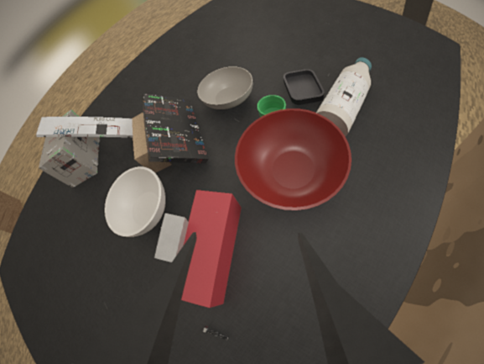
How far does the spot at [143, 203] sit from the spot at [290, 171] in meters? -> 0.233
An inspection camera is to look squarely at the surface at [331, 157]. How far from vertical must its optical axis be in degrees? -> 48
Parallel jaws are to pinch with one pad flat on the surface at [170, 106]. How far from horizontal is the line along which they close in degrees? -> 46
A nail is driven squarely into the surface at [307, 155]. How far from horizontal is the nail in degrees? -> 86
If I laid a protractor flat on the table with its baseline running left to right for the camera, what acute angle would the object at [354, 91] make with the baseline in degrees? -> 56
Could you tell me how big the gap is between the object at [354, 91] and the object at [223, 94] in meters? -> 0.116
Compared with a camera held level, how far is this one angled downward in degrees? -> 63
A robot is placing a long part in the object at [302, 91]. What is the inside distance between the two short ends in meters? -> 0.069
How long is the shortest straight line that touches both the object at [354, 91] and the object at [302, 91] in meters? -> 0.015
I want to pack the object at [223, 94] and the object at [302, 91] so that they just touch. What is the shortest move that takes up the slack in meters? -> 0.057
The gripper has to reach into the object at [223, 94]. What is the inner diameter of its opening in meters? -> 0.095
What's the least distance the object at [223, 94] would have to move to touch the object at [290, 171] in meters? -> 0.069
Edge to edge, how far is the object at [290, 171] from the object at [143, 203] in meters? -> 0.106
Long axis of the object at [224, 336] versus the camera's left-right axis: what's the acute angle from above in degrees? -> 19
